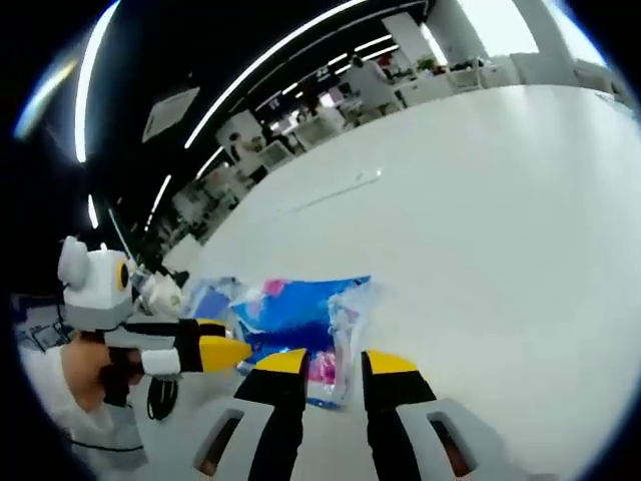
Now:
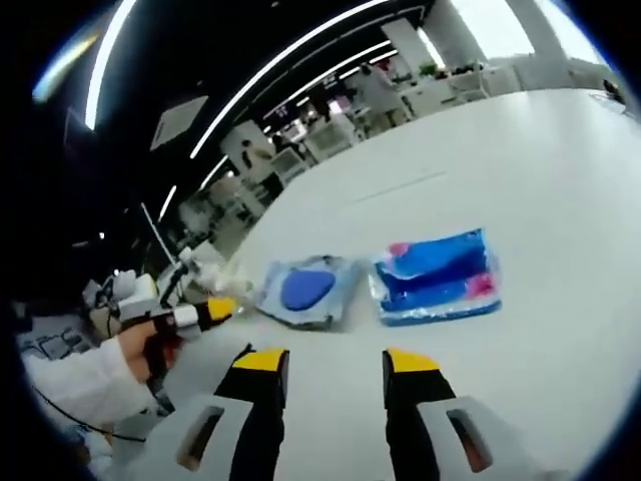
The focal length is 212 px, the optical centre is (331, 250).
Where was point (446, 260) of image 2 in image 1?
[289, 325]
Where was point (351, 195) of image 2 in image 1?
[287, 205]
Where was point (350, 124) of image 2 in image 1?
[340, 118]
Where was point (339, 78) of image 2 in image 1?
[334, 71]
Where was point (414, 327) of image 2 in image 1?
hidden
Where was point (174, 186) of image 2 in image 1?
[169, 176]
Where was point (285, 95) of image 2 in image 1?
[282, 87]
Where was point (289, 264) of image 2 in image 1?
[209, 281]
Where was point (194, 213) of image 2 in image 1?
[189, 202]
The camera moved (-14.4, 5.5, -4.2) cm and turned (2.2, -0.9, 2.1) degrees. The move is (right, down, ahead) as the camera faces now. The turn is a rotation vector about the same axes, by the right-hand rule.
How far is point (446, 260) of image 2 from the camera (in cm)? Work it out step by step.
Same point in image 1: (289, 325)
Lens distortion: too large to triangulate
Depth by eye ~ 19.4 cm
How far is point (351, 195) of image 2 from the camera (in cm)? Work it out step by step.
Same point in image 1: (287, 205)
Lens distortion: small
Corrected for the turn = (287, 205) rotated by (-2.2, 0.9, -2.1) degrees = (289, 215)
Parallax in x = 289 - 351 = -62 px
Pixels from centre = 289 - 331 = -42 px
Depth = (focal length * move right - pixels from centre * move ahead) / parallax = (212 * (-14.4) - (-42) * (-4.2)) / (-62) = (-3052.8 - 176.4) / (-62) = -3229.2 / (-62) = 52.1 cm
